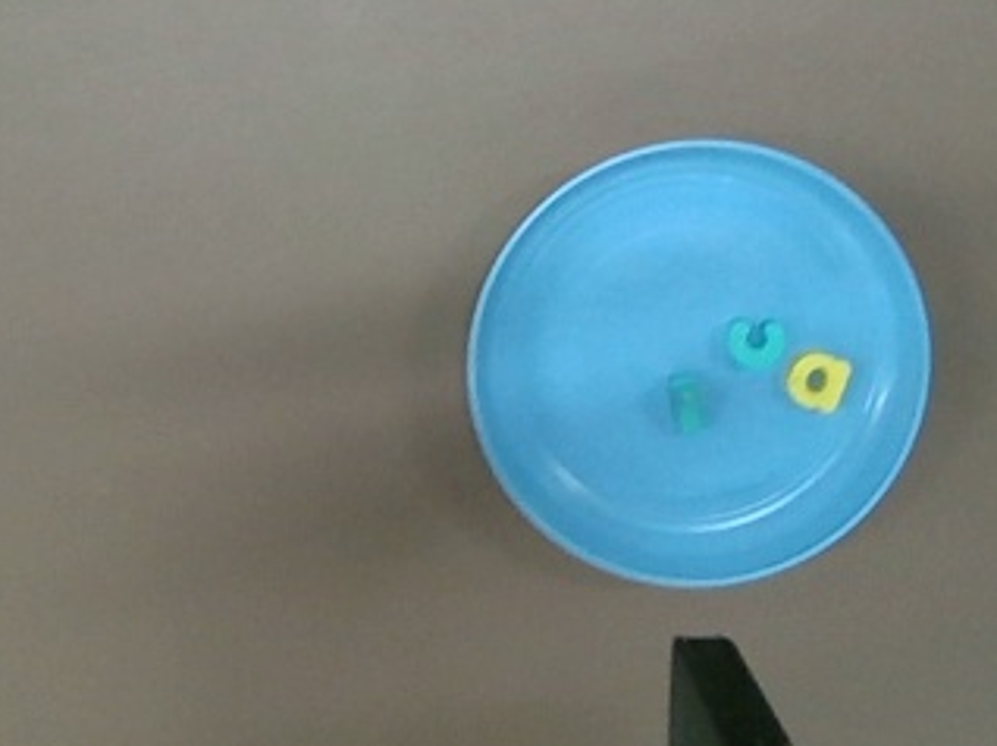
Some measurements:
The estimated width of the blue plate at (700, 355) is 19.8 cm.
